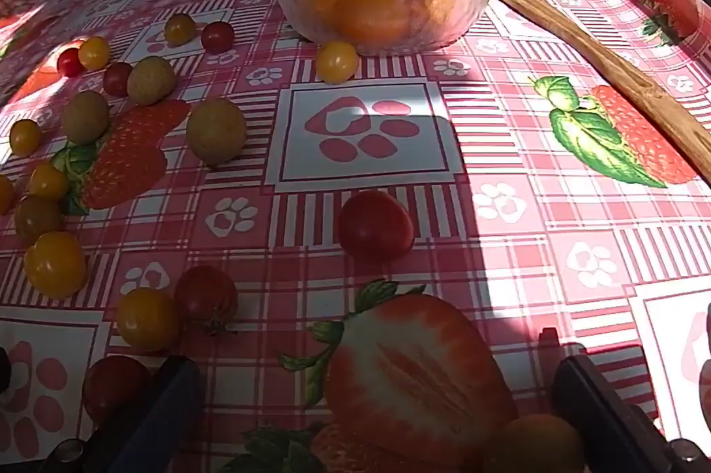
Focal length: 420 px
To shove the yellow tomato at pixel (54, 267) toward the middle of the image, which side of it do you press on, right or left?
Left
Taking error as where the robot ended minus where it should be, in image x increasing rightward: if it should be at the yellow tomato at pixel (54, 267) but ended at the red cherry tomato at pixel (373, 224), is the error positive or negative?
Positive
